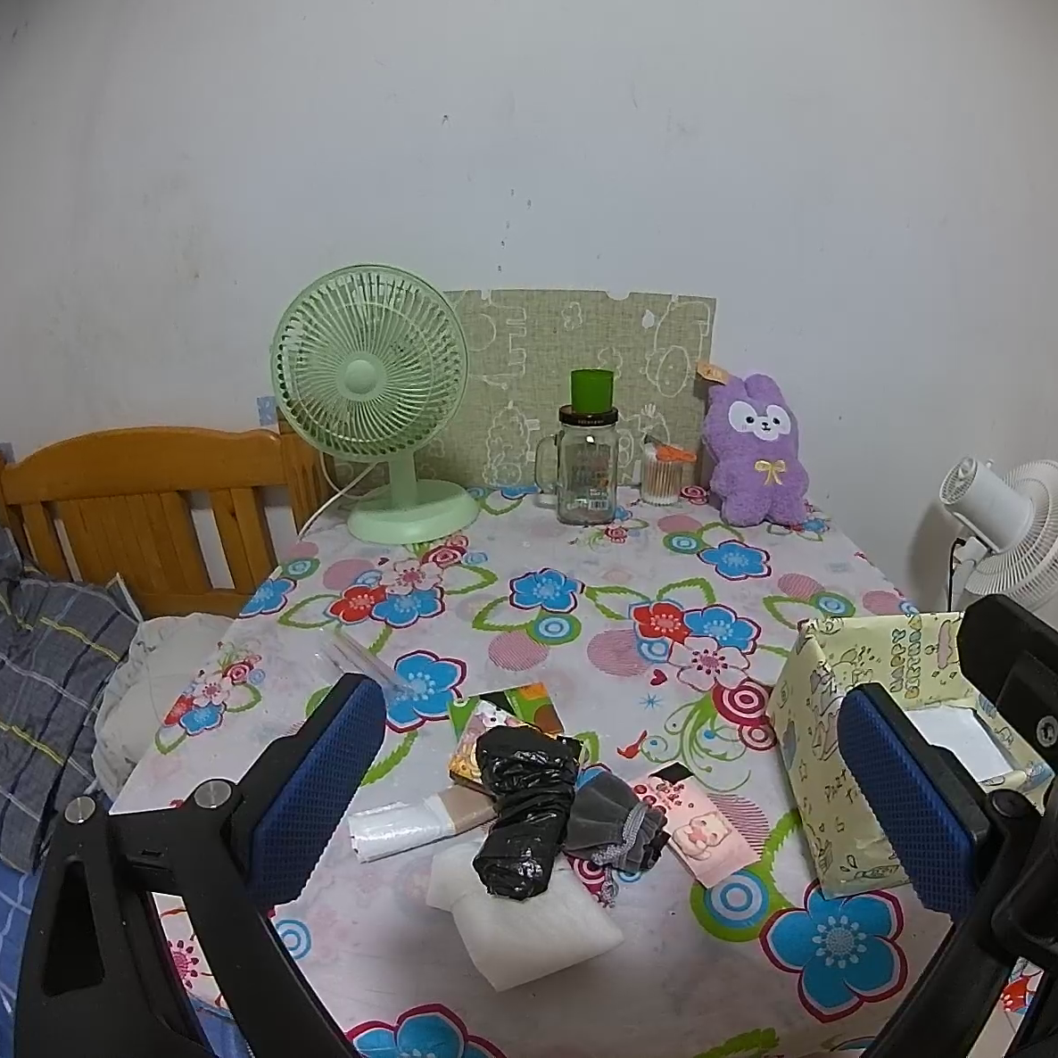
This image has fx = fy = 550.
Input: If this photo were flipped horizontally, which side would the purple plush rabbit at (758, 452) be on, right or left?
Output: left
Input: If the robot grabbed at the view's centre and missed the purple plush rabbit at (758, 452), which way should the next attempt move, right or left?
Output: right
Input: If the pink packet at (707, 831) were knocked directly away from the green desk fan at (373, 399), would it slide toward the left or right edge of the picture?
Output: right
Input: Is there more horizontal room between the wooden bed headboard at (150, 506) and the left edge of the photo than between it and the right edge?
Output: no
